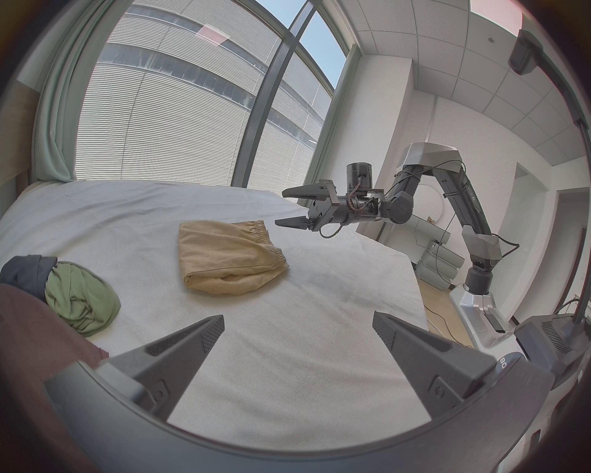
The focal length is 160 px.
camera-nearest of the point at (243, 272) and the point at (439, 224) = The point at (243, 272).
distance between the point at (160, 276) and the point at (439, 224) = 3.07 m.
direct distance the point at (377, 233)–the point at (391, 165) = 1.11 m.
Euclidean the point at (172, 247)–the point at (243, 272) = 0.19 m.
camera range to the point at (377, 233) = 2.41 m.
